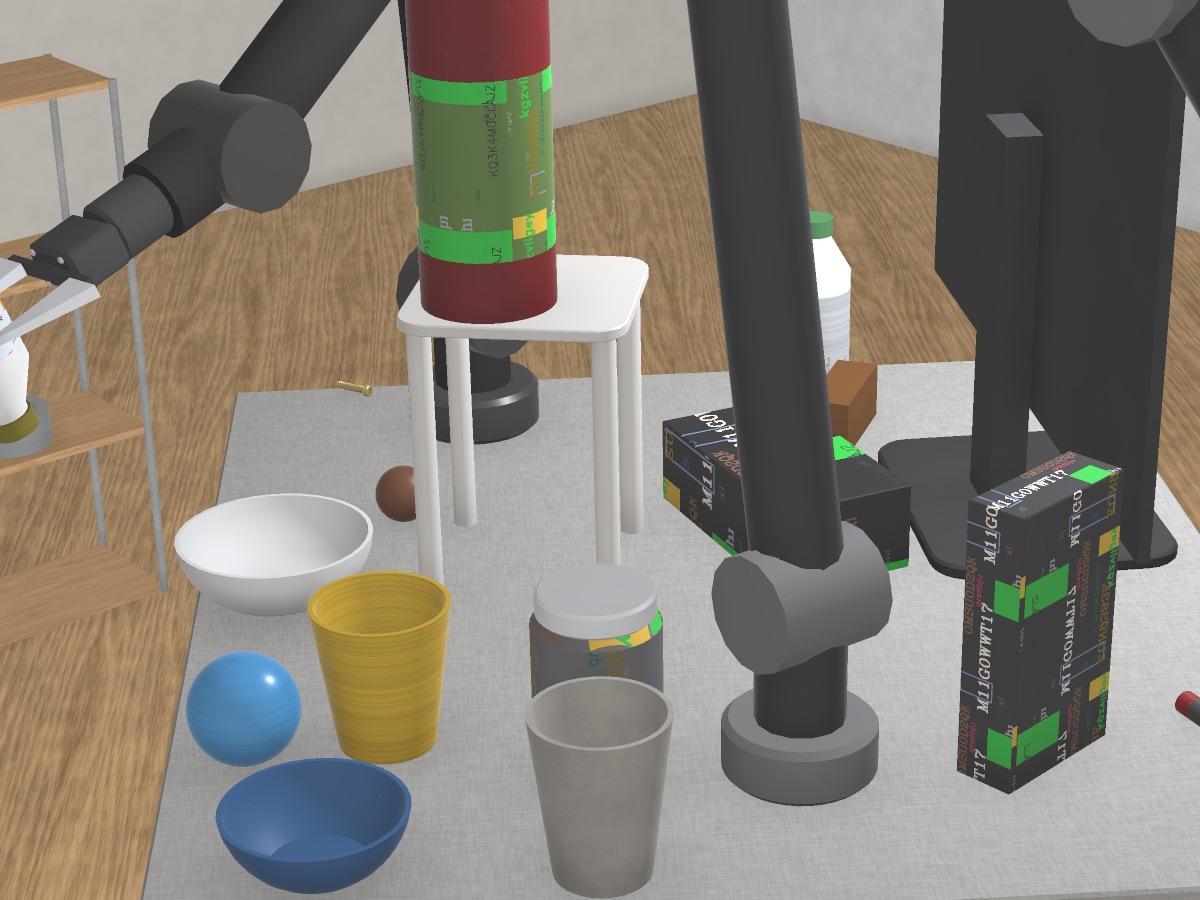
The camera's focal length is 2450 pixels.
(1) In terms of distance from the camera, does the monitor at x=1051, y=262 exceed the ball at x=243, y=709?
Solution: yes
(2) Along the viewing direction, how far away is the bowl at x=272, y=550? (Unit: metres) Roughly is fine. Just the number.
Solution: 1.7
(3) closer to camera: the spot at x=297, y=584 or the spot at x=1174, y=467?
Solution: spot at x=297, y=584
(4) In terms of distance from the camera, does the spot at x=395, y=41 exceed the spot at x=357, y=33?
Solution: yes
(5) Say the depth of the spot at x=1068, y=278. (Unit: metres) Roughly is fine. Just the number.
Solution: 1.6
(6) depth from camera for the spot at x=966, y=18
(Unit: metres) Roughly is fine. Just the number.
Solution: 1.8
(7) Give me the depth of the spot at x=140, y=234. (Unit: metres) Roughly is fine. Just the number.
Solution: 1.6
